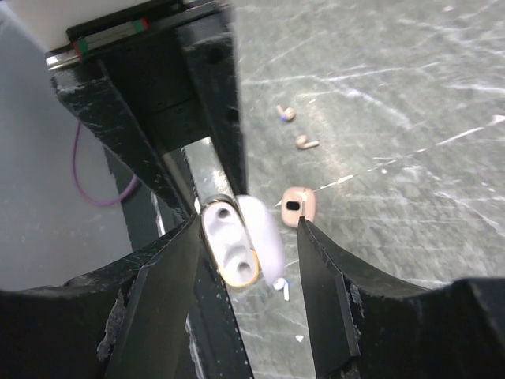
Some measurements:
Which way is the beige case at pixel column 298, row 199 from the gripper, left or right?
A) right B) left
A) right
Which lies nearer to the arm's fingertips, the white charging case at pixel column 242, row 237 or the earbud at pixel column 302, row 144?
A) the white charging case B) the earbud
A) the white charging case
Tell me the along-axis distance from the gripper's tips to the beige case at pixel column 298, row 199.
A) 167 millimetres B) 365 millimetres
A) 167 millimetres
